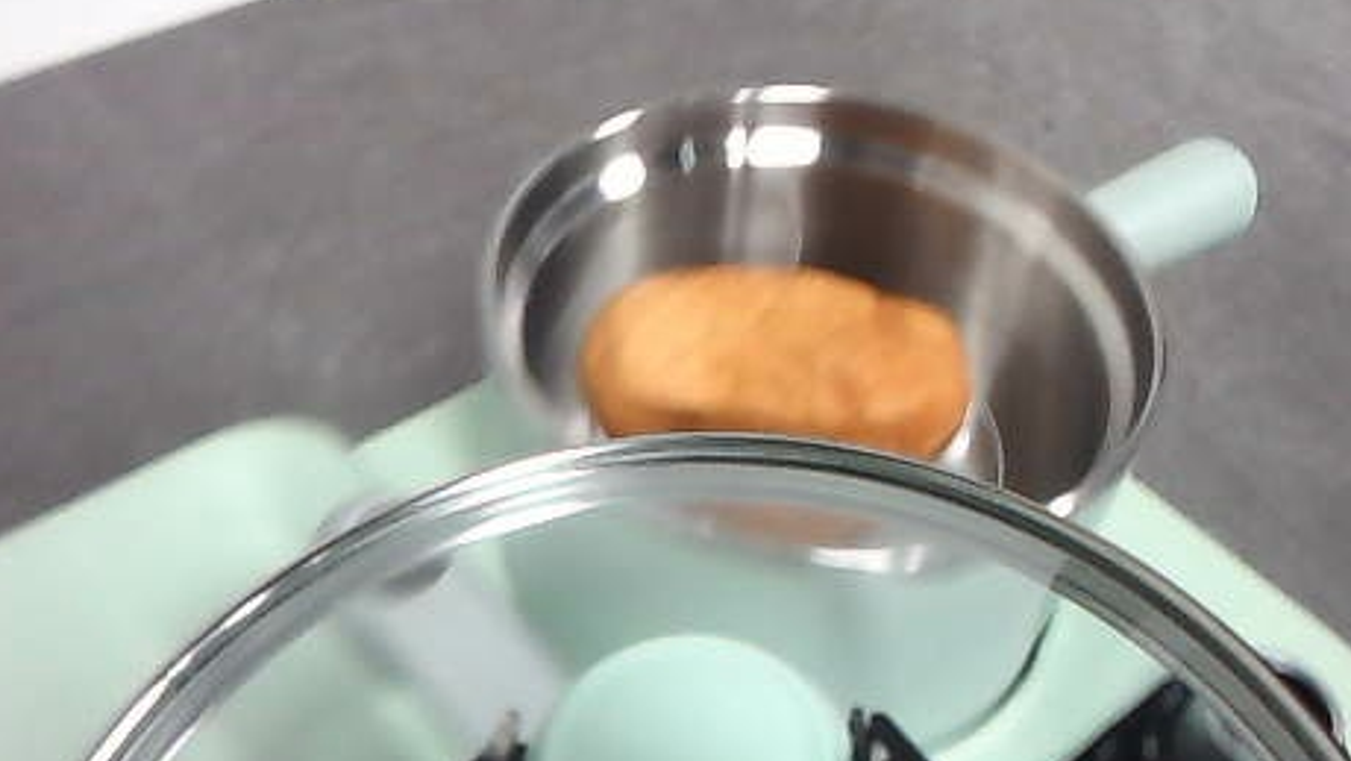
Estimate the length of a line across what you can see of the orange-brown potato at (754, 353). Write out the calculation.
True span ≈ 8.9 cm
Endpoints: (587, 341), (967, 370)
Span in pixels = sqrt((967 - 587)^2 + (370 - 341)^2) = 381 px
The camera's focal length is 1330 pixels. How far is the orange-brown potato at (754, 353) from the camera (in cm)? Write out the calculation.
Depth = focal length * true span / span in pixels = 1330 * 8.9 / 381 = 31.1 cm
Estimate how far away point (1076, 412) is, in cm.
33.2
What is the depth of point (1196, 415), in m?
0.49
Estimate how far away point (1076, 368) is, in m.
0.34
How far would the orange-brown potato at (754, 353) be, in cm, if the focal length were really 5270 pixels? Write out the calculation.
Depth = focal length * true span / span in pixels = 5270 * 8.9 / 381 = 123.1 cm
